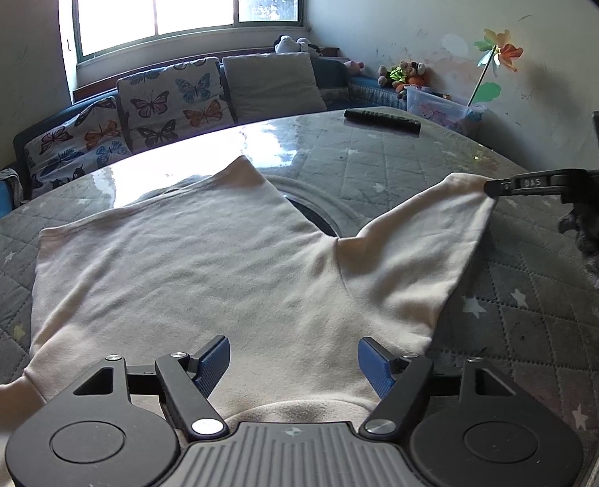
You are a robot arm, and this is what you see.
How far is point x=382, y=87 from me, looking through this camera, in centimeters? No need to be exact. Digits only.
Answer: 175
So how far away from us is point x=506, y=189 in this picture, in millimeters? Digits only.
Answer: 244
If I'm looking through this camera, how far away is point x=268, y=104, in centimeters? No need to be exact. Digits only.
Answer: 169
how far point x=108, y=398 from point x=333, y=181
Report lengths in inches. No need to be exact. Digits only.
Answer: 13
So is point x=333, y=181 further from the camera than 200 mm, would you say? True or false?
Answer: true
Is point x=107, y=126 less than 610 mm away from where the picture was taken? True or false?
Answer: false
